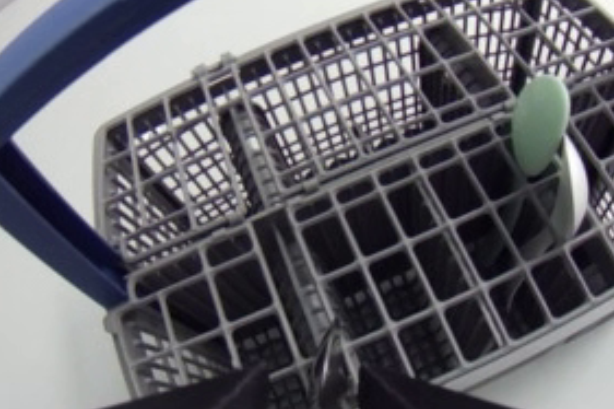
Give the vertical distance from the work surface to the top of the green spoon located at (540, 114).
15.1 centimeters
